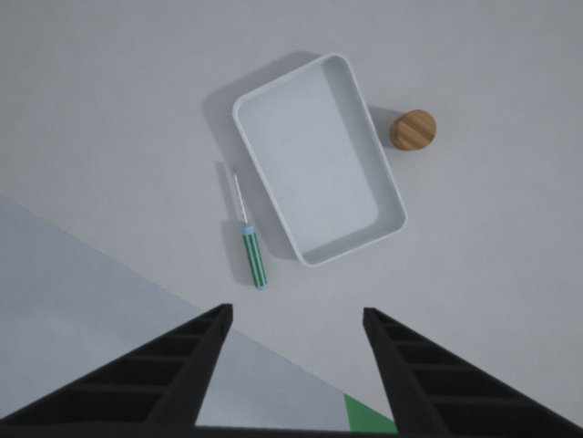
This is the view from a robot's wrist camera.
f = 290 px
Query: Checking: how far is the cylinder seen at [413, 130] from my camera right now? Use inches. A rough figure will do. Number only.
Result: 9
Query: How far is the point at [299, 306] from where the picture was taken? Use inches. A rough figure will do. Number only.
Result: 12
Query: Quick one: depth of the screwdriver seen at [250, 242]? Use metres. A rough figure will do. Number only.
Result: 0.27
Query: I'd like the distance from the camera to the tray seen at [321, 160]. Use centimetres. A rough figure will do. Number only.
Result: 26
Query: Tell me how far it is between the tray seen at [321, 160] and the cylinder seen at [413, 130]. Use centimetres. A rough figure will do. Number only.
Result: 8
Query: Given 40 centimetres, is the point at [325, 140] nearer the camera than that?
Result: Yes.
